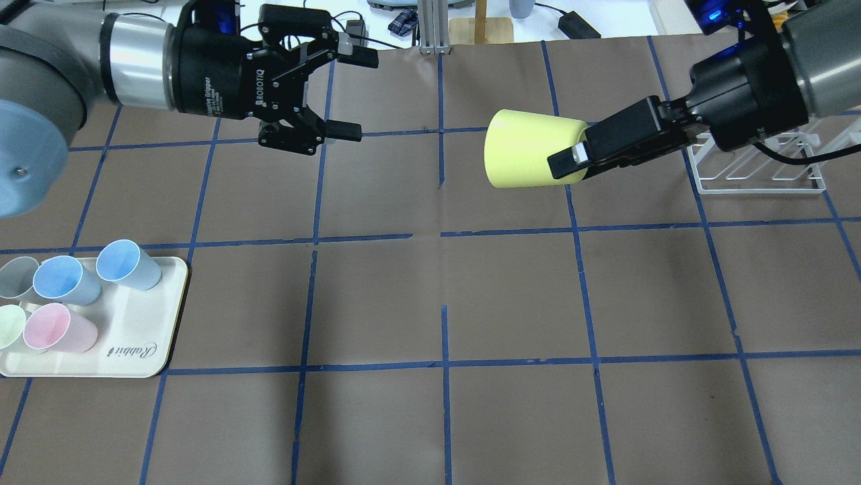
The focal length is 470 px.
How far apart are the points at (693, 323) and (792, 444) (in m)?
0.22
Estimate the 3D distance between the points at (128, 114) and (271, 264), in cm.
52.6
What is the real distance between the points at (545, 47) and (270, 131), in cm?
78.0
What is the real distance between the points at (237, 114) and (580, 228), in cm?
64.2
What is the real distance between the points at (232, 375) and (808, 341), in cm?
95.9
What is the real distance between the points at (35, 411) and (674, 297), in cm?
110.4
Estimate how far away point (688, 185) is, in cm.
89.9
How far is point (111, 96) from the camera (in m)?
0.39
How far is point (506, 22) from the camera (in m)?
1.20
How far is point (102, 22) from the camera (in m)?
0.37
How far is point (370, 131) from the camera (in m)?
0.99
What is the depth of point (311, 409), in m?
0.77
